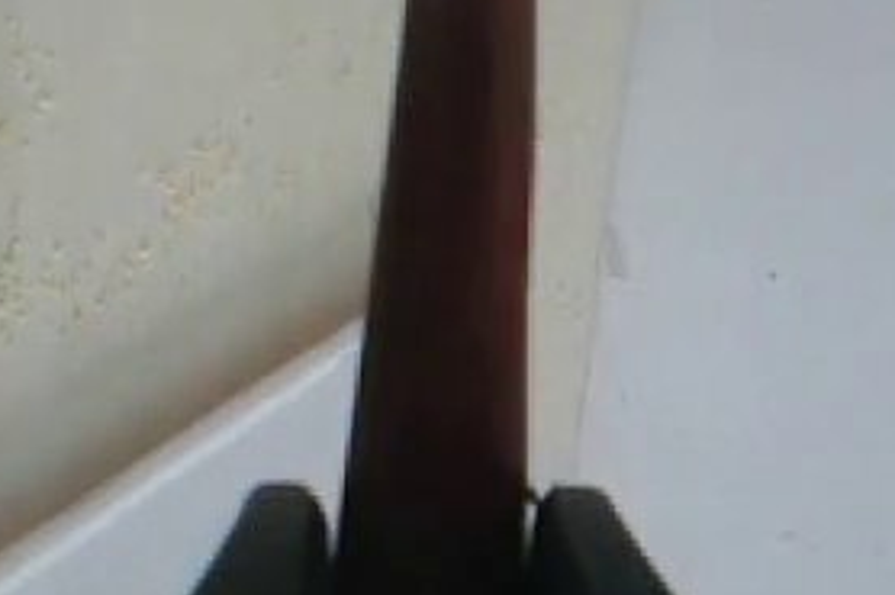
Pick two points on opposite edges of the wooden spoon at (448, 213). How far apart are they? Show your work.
Actual span ≈ 1.1 cm
Edges: (382, 209), (530, 219)
Apparent span = √((530 - 382)² + (219 - 209)²) = 148 px
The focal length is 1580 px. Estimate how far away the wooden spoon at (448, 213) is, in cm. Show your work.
Depth = focal length × actual span / apparent span = 1580 × 1.1 / 148 = 11.7 cm
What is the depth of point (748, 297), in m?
0.56
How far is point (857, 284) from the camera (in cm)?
52.7
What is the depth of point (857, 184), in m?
0.52
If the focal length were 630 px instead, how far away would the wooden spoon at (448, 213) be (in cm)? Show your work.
Depth = focal length × actual span / apparent span = 630 × 1.1 / 148 = 4.7 cm
